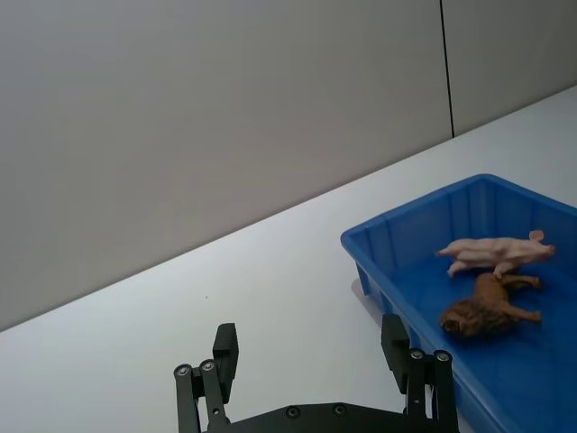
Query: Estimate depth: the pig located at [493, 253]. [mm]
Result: 315 mm
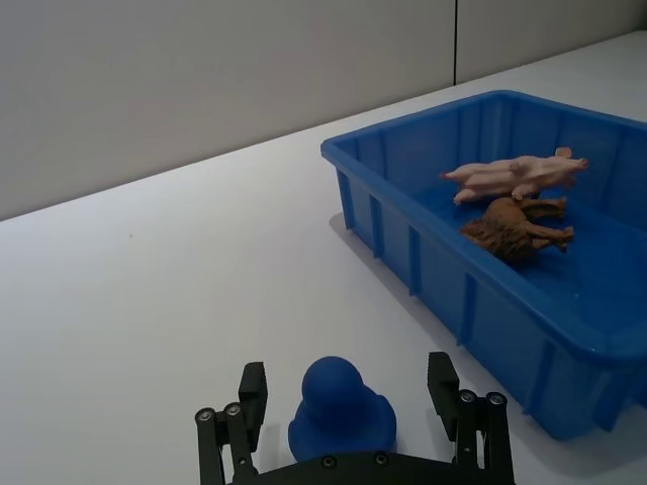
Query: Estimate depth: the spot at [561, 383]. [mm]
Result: 153 mm
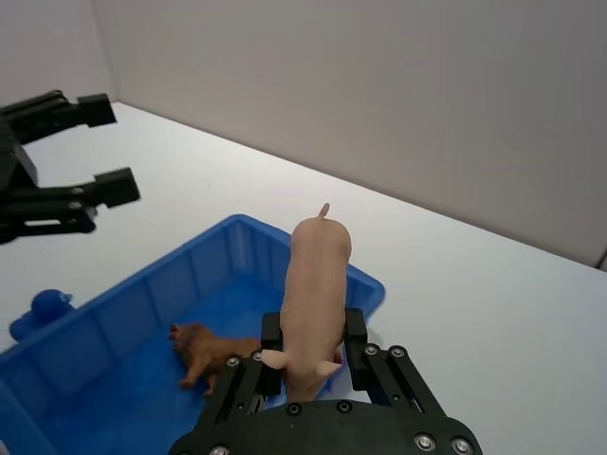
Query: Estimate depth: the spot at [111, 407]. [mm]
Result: 291 mm
